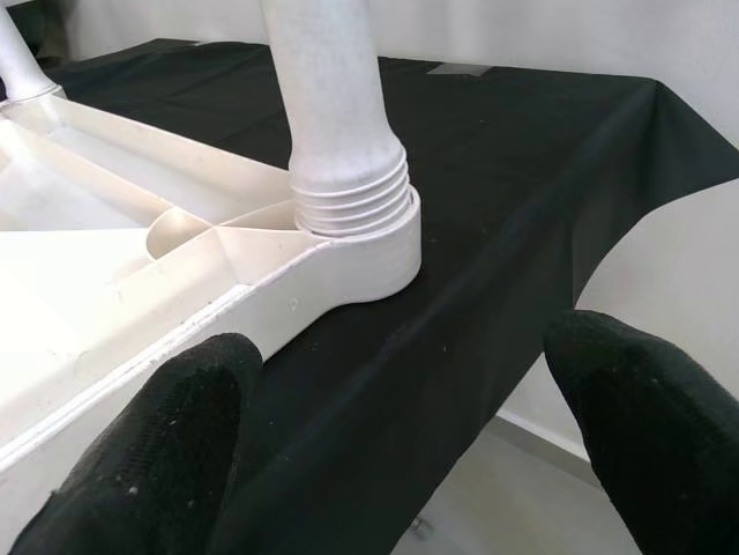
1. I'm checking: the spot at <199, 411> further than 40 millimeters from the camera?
yes
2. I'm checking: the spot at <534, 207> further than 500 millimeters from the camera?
no
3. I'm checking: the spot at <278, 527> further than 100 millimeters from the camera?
yes
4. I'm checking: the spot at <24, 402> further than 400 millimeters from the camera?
no
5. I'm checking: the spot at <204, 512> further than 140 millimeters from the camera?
no
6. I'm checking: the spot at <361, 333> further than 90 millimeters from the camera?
yes
